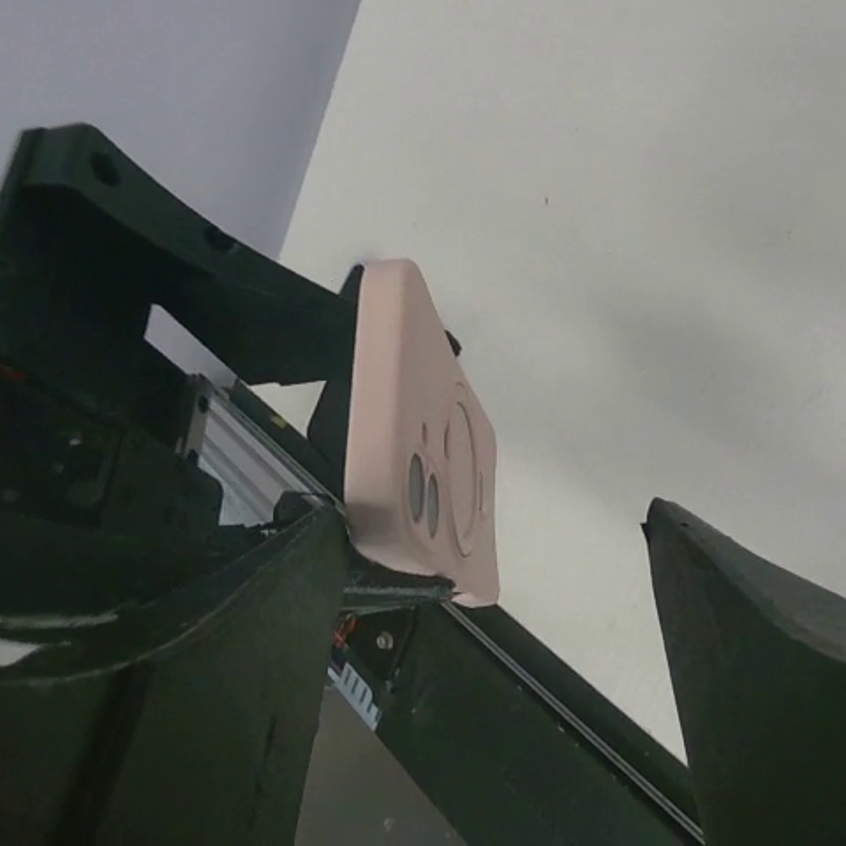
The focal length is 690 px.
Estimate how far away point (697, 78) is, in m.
0.42
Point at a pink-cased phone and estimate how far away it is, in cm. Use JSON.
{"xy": [420, 471], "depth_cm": 17.0}
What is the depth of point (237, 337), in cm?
21.9
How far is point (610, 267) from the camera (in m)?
0.45
